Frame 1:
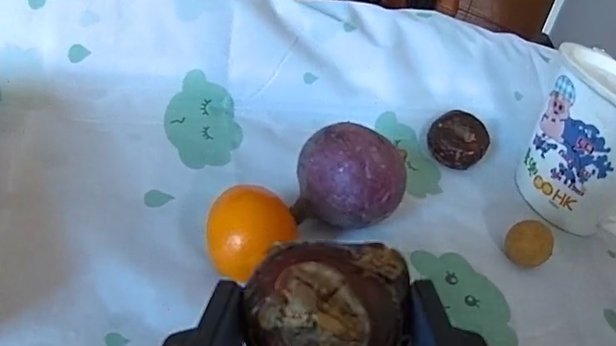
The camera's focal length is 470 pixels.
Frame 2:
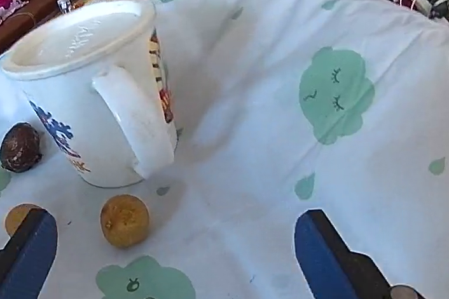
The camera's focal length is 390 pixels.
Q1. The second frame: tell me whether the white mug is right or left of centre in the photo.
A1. left

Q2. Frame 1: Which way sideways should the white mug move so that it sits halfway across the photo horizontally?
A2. left

